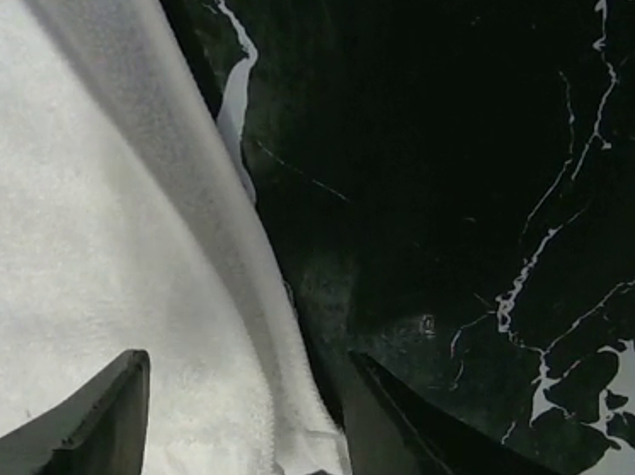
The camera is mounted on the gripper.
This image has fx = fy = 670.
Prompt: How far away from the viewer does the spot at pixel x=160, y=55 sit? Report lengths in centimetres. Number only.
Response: 13.6

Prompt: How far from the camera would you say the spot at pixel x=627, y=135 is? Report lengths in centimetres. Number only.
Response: 13.0

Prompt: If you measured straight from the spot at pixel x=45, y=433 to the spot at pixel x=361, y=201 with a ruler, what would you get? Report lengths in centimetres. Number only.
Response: 8.0

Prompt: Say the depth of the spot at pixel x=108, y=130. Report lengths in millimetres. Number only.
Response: 147

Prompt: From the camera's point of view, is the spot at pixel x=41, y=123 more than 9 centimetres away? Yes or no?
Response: yes

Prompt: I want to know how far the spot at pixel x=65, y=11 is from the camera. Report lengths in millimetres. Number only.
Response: 137

